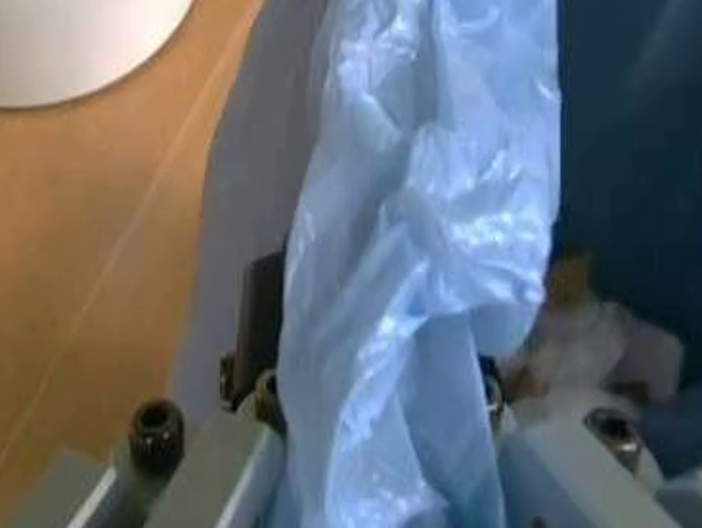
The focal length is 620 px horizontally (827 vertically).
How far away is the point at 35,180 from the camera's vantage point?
19.18 inches

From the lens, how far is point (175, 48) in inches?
22.32

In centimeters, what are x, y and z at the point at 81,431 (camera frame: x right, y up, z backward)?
(-19.5, -9.1, -43.5)

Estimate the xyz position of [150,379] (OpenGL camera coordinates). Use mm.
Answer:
(-152, -66, -460)

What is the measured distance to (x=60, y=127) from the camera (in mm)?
509

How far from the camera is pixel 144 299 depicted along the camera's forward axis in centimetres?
47.9

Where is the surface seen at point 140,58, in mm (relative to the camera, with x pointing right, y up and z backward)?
(-187, 137, -536)

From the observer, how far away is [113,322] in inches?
18.39

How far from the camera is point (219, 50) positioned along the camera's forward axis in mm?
579

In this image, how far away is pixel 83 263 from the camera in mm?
476

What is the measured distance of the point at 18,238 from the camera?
46.7cm

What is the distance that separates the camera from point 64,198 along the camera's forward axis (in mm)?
489
